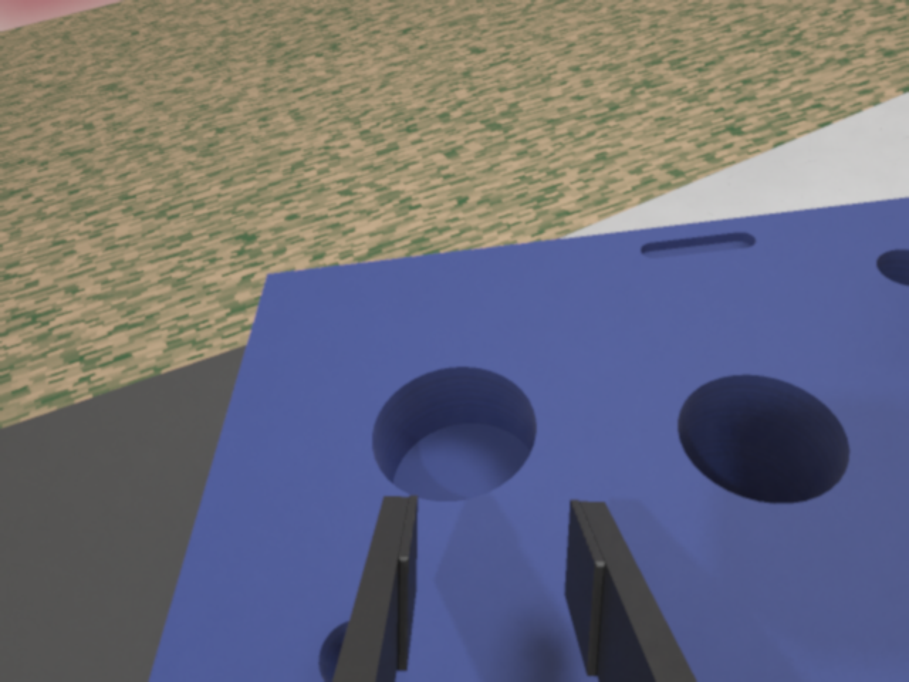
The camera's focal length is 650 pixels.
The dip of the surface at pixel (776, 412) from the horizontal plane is 90°.
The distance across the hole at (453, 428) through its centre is 4 cm.
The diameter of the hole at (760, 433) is 3 cm.
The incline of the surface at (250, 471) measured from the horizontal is 0°.
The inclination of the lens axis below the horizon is 45°.
